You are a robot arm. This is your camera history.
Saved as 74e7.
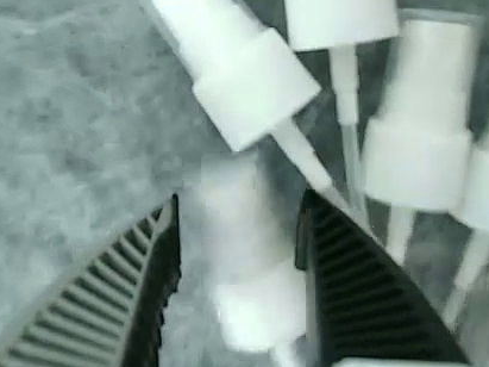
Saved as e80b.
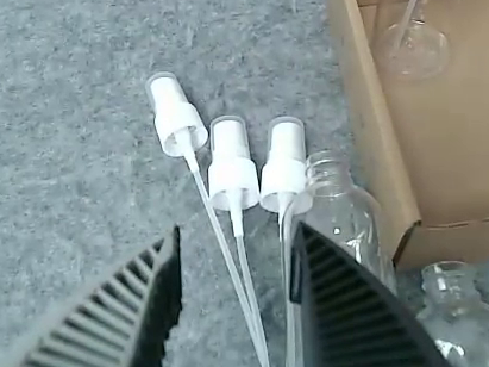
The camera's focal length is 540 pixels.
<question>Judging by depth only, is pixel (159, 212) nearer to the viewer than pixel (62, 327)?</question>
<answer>no</answer>
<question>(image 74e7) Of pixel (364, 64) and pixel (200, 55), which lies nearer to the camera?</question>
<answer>pixel (200, 55)</answer>
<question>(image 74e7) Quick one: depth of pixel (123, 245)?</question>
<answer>about 11.4 cm</answer>
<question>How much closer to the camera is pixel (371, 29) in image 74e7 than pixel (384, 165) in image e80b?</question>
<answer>10.7 cm</answer>
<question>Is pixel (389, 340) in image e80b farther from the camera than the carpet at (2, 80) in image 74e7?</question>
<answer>no</answer>
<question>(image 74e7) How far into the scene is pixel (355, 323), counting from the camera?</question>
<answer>about 9.3 cm</answer>
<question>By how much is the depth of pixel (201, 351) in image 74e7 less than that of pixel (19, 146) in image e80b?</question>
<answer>14.3 cm</answer>
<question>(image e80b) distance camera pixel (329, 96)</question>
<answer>about 29.0 cm</answer>
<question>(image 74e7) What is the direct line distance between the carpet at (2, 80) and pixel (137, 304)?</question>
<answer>about 7.7 cm</answer>
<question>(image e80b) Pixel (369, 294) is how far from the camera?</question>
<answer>about 10.4 cm</answer>
